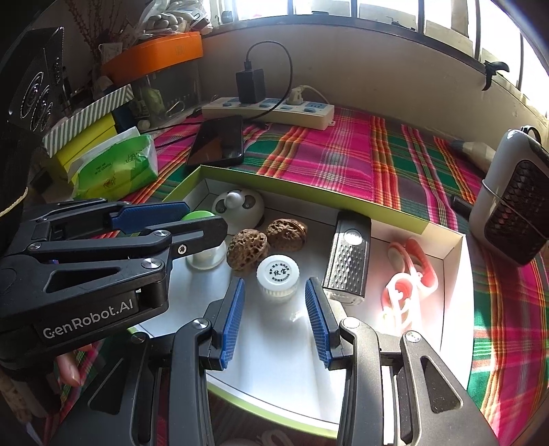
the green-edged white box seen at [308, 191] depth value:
15.6 cm
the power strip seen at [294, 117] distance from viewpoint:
30.1 cm
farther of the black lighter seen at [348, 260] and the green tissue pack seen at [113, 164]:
the green tissue pack
